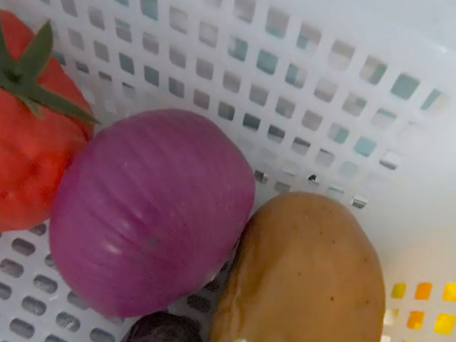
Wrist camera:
After rotating the image 180 degrees, does the potato @ [302, 313] appear to the left of the purple onion @ [151, 212]?
yes
If the purple onion @ [151, 212] is the target, which direction of camera turn would worsen the aim, left or right?
right
Rotate this image 180 degrees: would the purple onion @ [151, 212] then appear higher than the potato @ [302, 313]?
no
